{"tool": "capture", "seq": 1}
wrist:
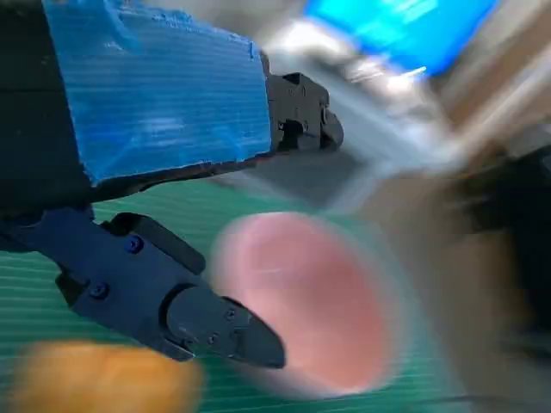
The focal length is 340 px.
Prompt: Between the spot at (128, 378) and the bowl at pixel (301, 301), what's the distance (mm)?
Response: 222

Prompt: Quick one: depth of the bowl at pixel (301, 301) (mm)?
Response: 411

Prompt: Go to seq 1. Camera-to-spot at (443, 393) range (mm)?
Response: 443

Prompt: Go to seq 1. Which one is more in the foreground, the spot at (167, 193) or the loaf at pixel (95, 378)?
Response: loaf at pixel (95, 378)

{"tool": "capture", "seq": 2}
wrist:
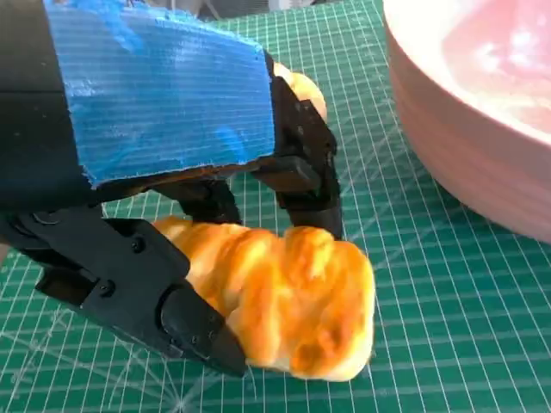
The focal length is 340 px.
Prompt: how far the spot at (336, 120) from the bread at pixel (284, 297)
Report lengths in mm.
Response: 157

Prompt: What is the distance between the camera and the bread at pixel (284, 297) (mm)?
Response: 122

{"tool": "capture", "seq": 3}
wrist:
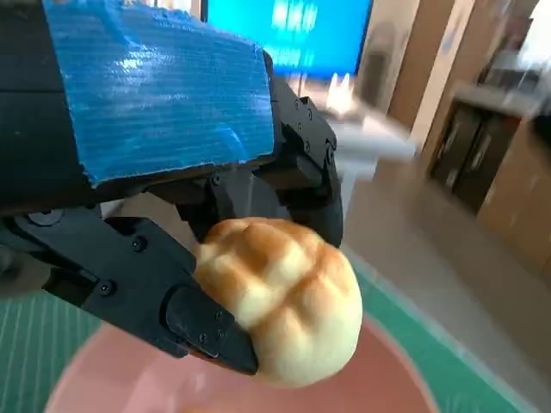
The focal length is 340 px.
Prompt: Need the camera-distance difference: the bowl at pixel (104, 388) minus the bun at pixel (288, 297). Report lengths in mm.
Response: 77

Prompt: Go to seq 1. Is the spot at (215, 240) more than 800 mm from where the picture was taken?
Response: no

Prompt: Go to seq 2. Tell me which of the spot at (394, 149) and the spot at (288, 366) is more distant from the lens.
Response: spot at (394, 149)

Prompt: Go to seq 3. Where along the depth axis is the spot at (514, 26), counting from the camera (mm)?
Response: 2651

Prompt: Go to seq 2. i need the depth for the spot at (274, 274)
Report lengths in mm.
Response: 124

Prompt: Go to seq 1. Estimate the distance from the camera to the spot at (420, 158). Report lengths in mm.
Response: 1125

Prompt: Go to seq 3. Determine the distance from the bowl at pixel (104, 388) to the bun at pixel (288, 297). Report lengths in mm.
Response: 144

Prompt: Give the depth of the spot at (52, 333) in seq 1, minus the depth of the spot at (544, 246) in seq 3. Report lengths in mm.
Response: -1783

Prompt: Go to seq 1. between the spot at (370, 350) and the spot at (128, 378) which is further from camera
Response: spot at (370, 350)

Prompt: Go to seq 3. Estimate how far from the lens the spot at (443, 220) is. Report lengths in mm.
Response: 2520

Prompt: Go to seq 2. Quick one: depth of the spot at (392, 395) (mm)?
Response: 142

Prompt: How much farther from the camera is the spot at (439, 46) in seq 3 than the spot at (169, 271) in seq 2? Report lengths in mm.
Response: 3371

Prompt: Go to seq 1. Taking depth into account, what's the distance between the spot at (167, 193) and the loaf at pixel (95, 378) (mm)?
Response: 265

